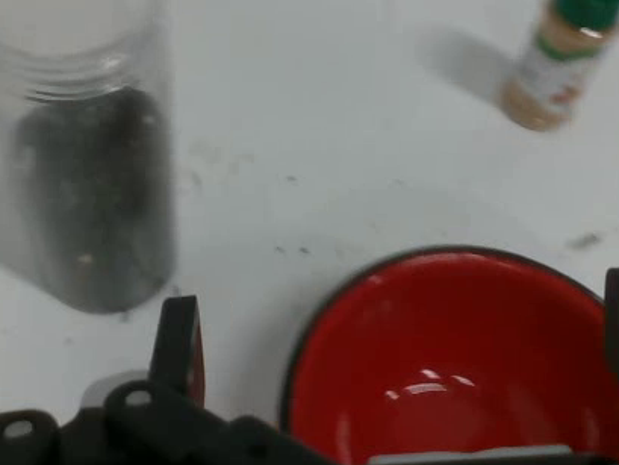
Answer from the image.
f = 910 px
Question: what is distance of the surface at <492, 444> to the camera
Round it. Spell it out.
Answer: forty centimetres

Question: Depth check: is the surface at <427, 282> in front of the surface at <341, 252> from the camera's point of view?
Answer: yes

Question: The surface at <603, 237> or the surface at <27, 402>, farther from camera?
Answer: the surface at <603, 237>

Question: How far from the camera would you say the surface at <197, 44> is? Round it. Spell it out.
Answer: forty-nine centimetres

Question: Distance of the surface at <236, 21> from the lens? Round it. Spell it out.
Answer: fifty centimetres

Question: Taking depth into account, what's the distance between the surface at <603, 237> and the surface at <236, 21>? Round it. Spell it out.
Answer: twenty-two centimetres

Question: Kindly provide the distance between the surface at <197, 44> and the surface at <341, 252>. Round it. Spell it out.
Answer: fourteen centimetres

